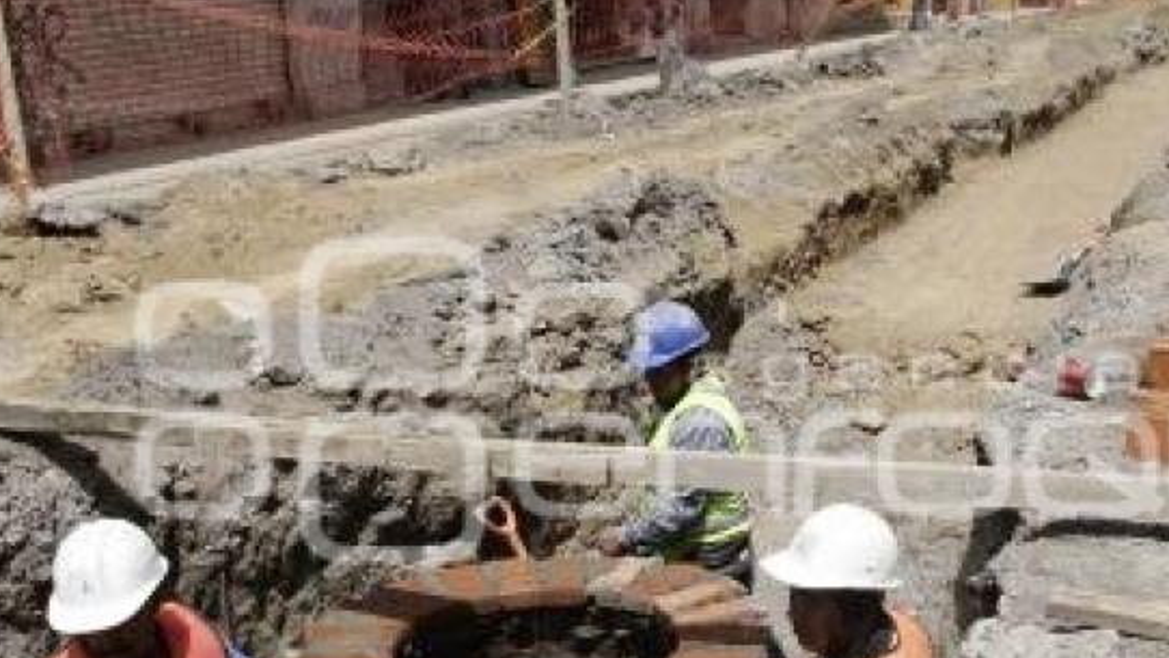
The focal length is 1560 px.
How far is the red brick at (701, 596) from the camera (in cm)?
469.5
